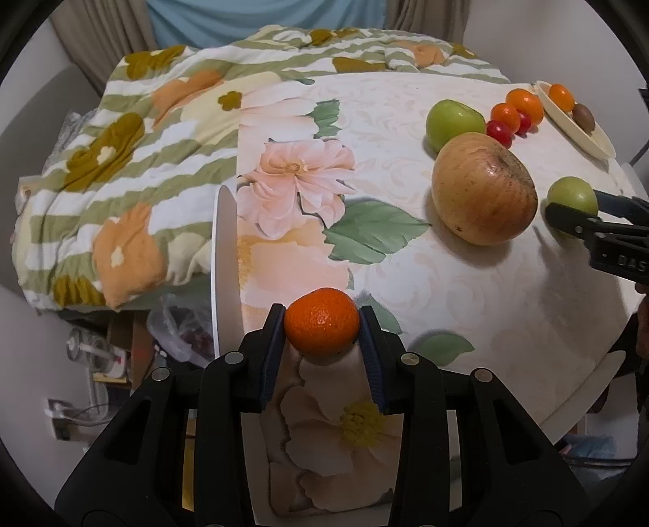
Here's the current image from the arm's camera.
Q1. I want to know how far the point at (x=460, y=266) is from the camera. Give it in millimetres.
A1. 143 mm

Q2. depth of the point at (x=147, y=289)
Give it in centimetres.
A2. 41.3 cm

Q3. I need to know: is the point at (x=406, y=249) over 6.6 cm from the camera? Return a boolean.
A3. true

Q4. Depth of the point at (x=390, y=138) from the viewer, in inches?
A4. 7.8 in

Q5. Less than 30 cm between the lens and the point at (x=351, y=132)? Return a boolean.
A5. true

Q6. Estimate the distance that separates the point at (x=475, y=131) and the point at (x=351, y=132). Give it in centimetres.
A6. 10.7 cm

